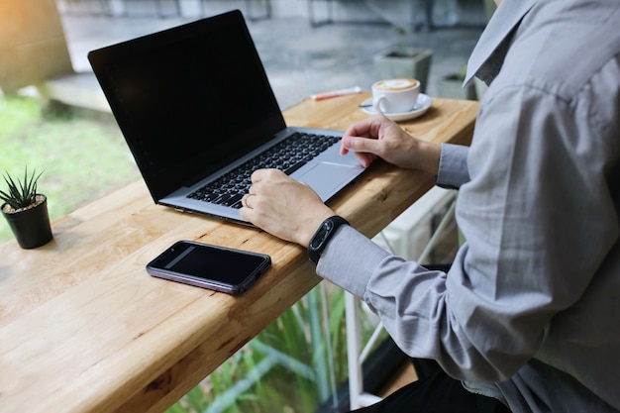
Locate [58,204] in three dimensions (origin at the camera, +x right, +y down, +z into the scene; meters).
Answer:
(-0.50, 0.00, 1.16)

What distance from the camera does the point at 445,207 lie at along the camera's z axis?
7.08ft

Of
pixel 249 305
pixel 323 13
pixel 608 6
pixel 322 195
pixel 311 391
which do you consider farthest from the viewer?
pixel 323 13

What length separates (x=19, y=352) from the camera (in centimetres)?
66

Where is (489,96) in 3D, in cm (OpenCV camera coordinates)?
(19, -11, 59)

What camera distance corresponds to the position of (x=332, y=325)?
171 centimetres

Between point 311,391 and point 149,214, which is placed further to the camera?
point 311,391

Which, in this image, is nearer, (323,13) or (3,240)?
(3,240)

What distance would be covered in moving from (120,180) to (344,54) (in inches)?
64.2

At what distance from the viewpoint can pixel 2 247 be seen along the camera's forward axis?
3.00 ft

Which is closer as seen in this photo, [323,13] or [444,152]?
[444,152]

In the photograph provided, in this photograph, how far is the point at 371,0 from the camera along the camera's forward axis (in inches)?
120

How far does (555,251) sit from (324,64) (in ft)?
5.89

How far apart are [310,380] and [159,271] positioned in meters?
1.04

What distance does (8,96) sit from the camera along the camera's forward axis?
41.4 inches

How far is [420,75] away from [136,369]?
1.98 m

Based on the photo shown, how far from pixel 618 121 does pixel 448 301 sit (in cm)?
26

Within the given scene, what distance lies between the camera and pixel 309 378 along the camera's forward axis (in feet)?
5.53

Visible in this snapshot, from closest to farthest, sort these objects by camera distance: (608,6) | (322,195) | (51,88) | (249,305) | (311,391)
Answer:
(608,6), (249,305), (322,195), (51,88), (311,391)

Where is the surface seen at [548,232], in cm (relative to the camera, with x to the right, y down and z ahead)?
(23, 3, 56)

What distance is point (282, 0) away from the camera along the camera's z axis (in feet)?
5.41

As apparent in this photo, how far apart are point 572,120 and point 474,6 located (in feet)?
9.46

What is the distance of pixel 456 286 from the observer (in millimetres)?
643
